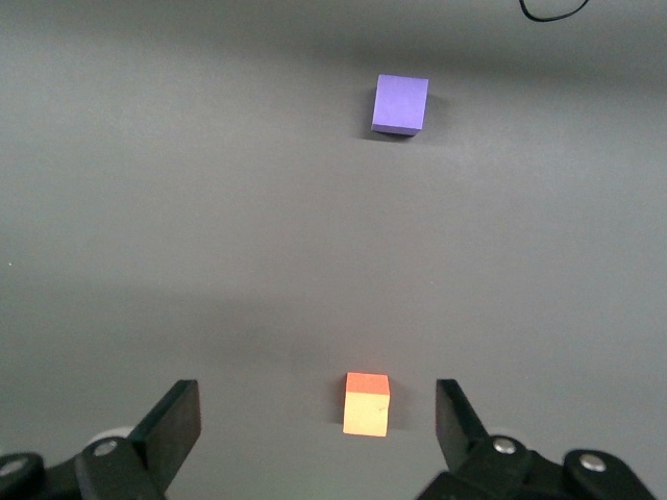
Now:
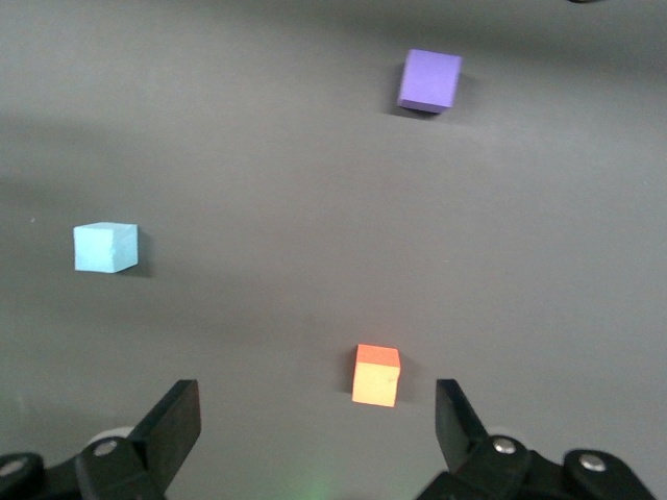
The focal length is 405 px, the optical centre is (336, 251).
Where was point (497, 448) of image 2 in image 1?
on the gripper
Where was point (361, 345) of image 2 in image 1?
[350, 373]
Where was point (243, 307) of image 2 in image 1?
[227, 341]
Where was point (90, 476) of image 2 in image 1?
on the gripper
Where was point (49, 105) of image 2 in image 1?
[23, 148]
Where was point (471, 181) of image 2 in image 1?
[450, 201]
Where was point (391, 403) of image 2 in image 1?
[383, 433]
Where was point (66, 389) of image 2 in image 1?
[48, 436]
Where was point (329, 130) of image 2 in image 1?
[304, 158]
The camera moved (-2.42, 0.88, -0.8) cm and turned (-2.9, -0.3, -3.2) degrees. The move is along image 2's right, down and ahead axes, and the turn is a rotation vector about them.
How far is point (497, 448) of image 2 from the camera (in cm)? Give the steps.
Match in image 1: it moves with the camera, so can't triangulate
Depth ≈ 10.2 cm
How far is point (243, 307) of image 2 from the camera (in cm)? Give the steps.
Match in image 1: (227, 341)
Lens distortion: small
With the camera's turn undone = (227, 341) rotated by (2.9, 0.3, 3.2) degrees = (226, 314)
Disparity in x = 226 - 243 = -17 px
Pixels from centre = 226 - 336 = -110 px
Depth = (focal length × move right - pixels from centre × move ahead) / disparity = (405 × (-2.42) - (-110) × (-0.8)) / (-17) = (-980.1 - 88) / (-17) = -1068.1 / (-17) = 62.8 cm
